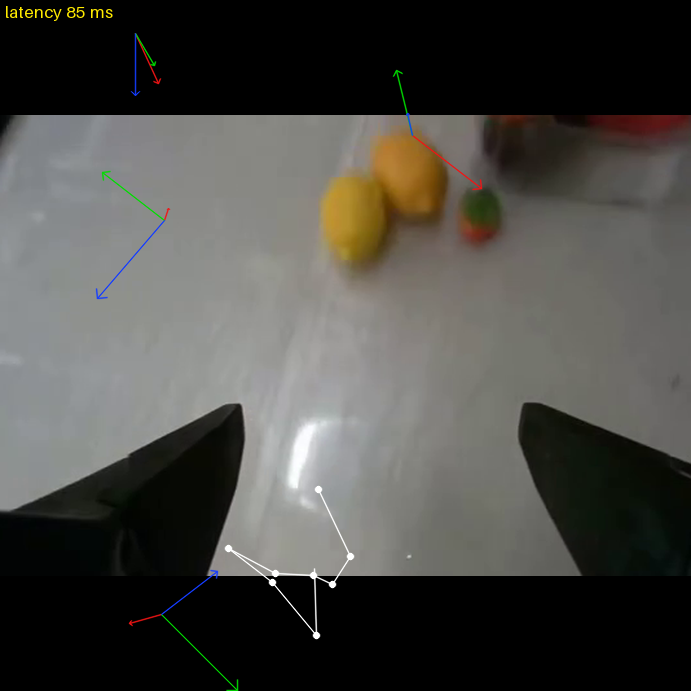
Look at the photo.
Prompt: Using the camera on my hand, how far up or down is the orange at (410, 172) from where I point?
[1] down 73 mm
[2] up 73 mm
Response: [2] up 73 mm

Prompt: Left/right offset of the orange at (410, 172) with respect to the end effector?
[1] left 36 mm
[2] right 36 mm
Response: [2] right 36 mm

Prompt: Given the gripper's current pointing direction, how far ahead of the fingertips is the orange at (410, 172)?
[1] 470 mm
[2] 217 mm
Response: [2] 217 mm

